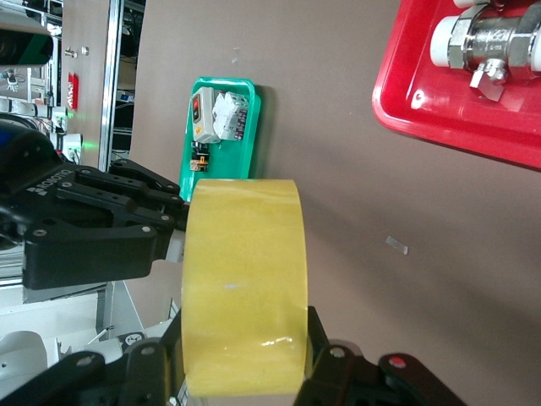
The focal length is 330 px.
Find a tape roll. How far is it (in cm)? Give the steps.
Pixel: (245, 291)
Opposite edges: (183, 288), (306, 288)
Size in pixels = 306 − 183 = 123 px
Physical size ≈ 5.0 cm
Depth = focal length × physical size ÷ size in pixels = 330 × 5.0 ÷ 123 = 13.4 cm
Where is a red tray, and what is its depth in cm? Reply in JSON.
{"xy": [423, 101], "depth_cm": 33.6}
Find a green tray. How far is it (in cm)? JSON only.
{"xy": [230, 160], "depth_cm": 65.4}
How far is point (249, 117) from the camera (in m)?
0.545
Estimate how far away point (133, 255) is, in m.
0.171
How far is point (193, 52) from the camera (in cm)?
80.1
